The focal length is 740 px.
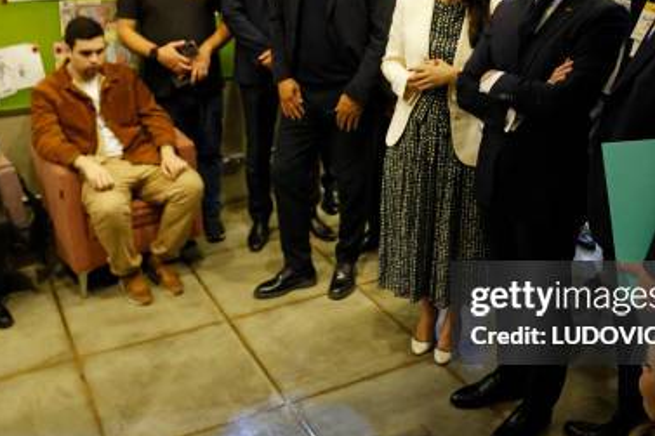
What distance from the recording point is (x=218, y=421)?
2465 millimetres

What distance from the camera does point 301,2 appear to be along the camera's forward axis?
290 centimetres

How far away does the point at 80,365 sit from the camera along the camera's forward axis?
9.17 ft

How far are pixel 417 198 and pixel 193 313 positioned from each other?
1160 mm

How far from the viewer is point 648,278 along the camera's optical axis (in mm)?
1635

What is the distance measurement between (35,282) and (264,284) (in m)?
1.06

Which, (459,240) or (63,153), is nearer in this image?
(459,240)

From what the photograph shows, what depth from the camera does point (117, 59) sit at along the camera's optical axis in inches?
147

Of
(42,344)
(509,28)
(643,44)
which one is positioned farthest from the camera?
(42,344)

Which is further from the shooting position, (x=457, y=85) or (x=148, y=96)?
(x=148, y=96)

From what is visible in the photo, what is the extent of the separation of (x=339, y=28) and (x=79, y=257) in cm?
146

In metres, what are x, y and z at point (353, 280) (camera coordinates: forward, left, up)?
(3.24, -0.12, -0.27)

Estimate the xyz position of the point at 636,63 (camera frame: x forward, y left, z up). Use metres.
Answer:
(1.62, -0.69, 0.34)

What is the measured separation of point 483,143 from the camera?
2.16 metres

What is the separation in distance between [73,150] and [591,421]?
2293 mm

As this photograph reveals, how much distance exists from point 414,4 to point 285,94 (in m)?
0.77

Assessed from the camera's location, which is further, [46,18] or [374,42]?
[46,18]

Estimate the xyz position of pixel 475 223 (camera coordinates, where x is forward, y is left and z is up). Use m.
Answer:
(2.44, -0.49, -0.02)

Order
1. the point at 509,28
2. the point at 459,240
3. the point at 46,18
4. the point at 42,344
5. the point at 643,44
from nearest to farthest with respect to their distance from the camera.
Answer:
the point at 643,44, the point at 509,28, the point at 459,240, the point at 42,344, the point at 46,18

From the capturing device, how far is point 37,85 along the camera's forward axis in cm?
334

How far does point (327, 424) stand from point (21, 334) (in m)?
1.37

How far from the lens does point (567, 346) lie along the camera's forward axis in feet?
7.63

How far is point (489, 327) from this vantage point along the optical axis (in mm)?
2709
